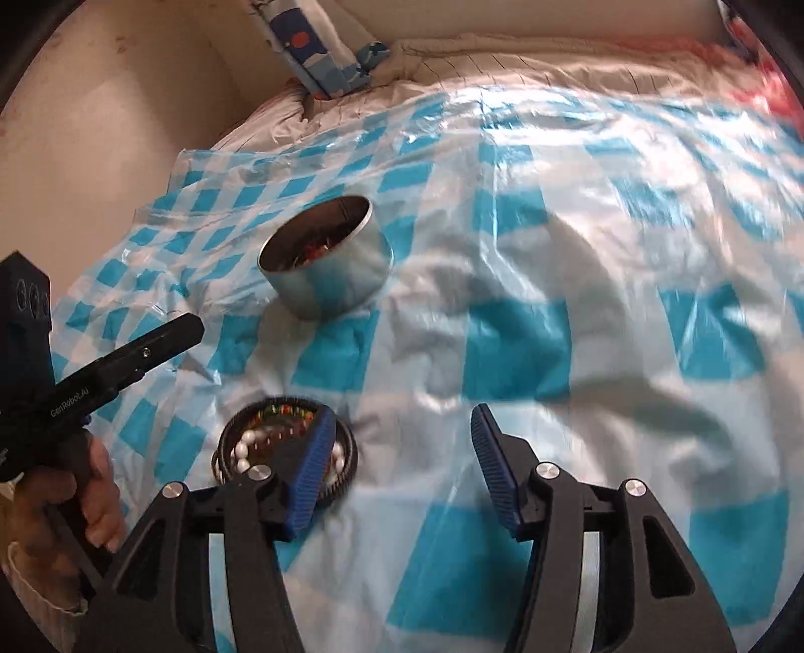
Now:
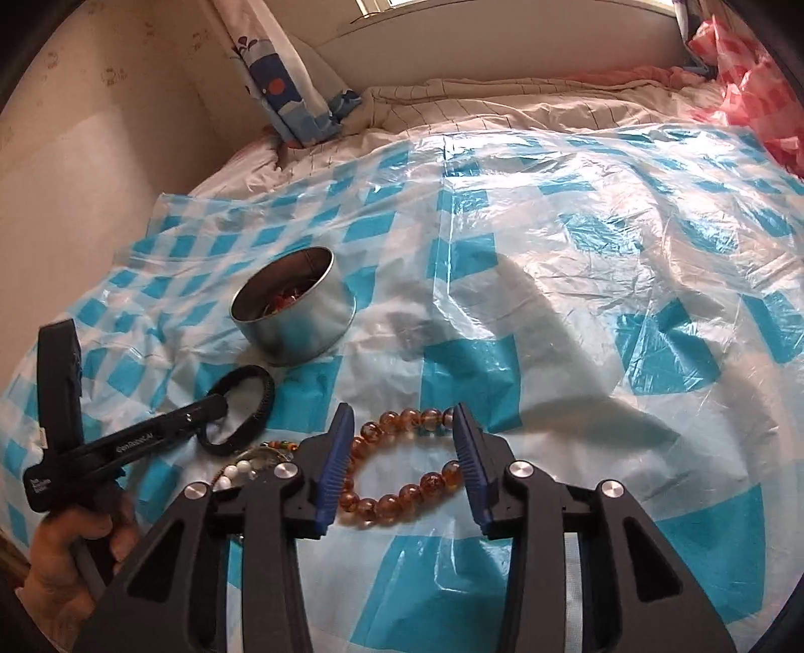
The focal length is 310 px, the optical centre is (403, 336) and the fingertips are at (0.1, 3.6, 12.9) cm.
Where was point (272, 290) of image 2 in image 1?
[303, 239]
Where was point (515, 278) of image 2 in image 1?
[567, 238]
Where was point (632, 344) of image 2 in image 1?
[684, 324]
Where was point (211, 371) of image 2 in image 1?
[237, 324]
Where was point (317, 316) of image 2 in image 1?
[352, 267]
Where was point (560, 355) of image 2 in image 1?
[613, 326]
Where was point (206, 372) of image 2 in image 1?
[231, 325]
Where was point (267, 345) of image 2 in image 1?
[297, 297]
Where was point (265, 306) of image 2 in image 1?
[295, 256]
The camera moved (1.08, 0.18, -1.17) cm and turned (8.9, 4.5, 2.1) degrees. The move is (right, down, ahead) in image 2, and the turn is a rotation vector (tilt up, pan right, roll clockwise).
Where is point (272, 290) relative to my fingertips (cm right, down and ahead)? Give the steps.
Match in image 1: (303, 239)
Lens distortion: small
Without the rotation = (303, 239) rotated by (-8.9, -4.5, -2.1) degrees = (277, 292)
Disparity in x = 277 − 272 = 5 px, too small to triangulate
Estimated depth ≈ 27.2 cm
Right of the camera ≈ -12.5 cm
Down from the camera ≈ -4.4 cm
From the fingertips = (right, down, depth) − fingertips = (-12.5, -4.4, 27.2) − (0.1, 3.6, 12.9) = (-12.6, -8.0, 14.3) cm
Would closing now pinch that exact spot? no
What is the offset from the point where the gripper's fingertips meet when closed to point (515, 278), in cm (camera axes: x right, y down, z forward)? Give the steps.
Match in image 1: (567, 238)
Lens distortion: too large to triangulate
Estimated depth ≈ 18.2 cm
Right of the camera ≈ 6.9 cm
Down from the camera ≈ -3.7 cm
From the fingertips = (right, down, depth) − fingertips = (6.9, -3.7, 18.2) − (0.1, 3.6, 12.9) = (6.8, -7.3, 5.3) cm
Would closing now pinch that exact spot? no
